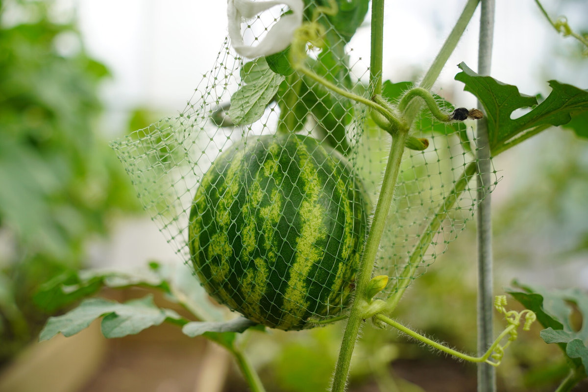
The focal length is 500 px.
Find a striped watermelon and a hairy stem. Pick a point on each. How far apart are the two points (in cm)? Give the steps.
Striped watermelon: at (279, 229), depth: about 35.1 cm
Hairy stem: at (428, 236), depth: about 37.5 cm
Gap in the image plane: about 11.2 cm
Depth gap = 37.5 - 35.1 = 2.4 cm
Total distance = sqrt(gap in the image plane^2 + depth gap^2) = sqrt(11.2^2 + 2.4^2) = 11.5 cm
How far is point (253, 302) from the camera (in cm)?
35.7
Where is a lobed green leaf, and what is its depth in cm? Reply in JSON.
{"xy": [111, 319], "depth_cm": 40.5}
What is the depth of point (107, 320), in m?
0.401
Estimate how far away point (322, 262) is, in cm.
35.3
